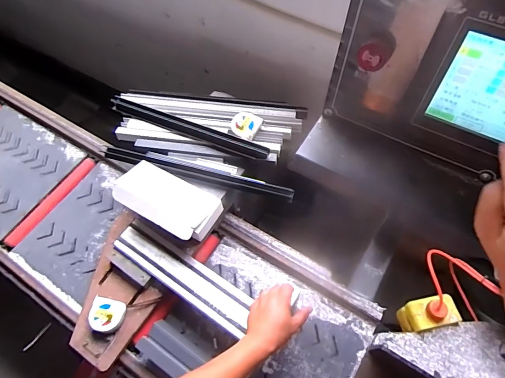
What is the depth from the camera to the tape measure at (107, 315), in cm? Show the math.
Edges: (111, 298), (101, 333)
Actual span across the line of sight ≈ 7.7 cm
Span in pixels = sqrt((111 - 101)^2 + (333 - 298)^2) = 36 px
Focal length ≈ 360 px
Distance from the camera = focal length * actual span / span in pixels = 360 * 7.7 / 36 = 77.0 cm
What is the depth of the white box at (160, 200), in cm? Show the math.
Edges: (122, 174), (212, 227)
Actual span across the line of sight ≈ 23.0 cm
Span in pixels = sqrt((212 - 122)^2 + (227 - 174)^2) = 104 px
Distance from the camera = focal length * actual span / span in pixels = 360 * 23.0 / 104 = 79.6 cm
